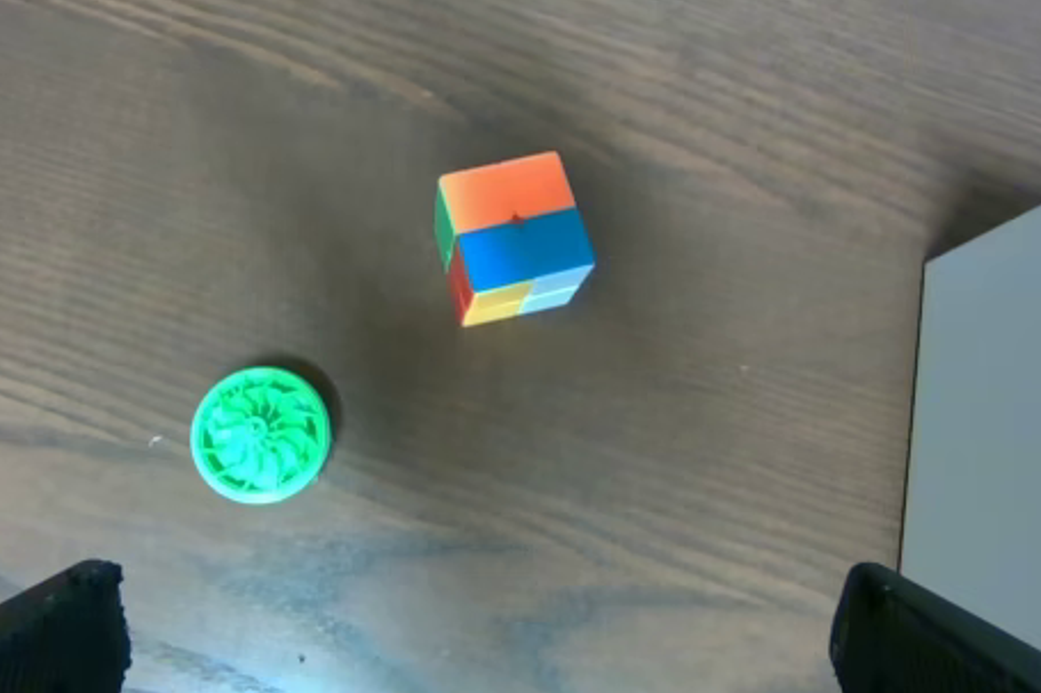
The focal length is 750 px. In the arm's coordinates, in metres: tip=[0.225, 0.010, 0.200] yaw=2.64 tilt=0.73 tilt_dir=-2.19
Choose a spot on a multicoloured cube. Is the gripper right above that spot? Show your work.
Multicoloured cube: pixel (518, 257)
Going straight down, the gripper lands at: (408, 563)
Error right in the picture: about 0.036 m
Error up in the picture: about 0.112 m
Picture right, in the arm's axes = (cos(yaw), sin(yaw)) = (cos(2.64), sin(2.64)) = (-0.877, 0.481)
Picture up, in the arm's axes = (-sin(yaw), cos(yaw)) = (-0.481, -0.877)
Move = error right * picture right + error up * picture up = 0.036 * (-0.877, 0.481) + 0.112 * (-0.481, -0.877) = (-0.085, -0.081) m
New position = tip + move = (0.225, 0.010) + (-0.085, -0.081) = (0.140, -0.071) m
Length of the move = sqrt((-0.085)^2 + (-0.081)^2) = 0.117 m
Lined up (within 0.02 m)? 0.117 >= 0.02, so no
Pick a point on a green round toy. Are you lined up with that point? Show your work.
Green round toy: pixel (264, 426)
Going straight down, the gripper lands at: (408, 563)
Error right in the picture: about -0.057 m
Error up in the picture: about 0.050 m
Picture right, in the arm's axes = (cos(yaw), sin(yaw)) = (cos(2.64), sin(2.64)) = (-0.877, 0.481)
Picture up, in the arm's axes = (-sin(yaw), cos(yaw)) = (-0.481, -0.877)
Move = error right * picture right + error up * picture up = -0.057 * (-0.877, 0.481) + 0.050 * (-0.481, -0.877) = (0.026, -0.071) m
New position = tip + move = (0.225, 0.010) + (0.026, -0.071) = (0.251, -0.061) m
Length of the move = sqrt(0.026^2 + (-0.071)^2) = 0.076 m
Lined up (within 0.02 m)? 0.076 >= 0.02, so no
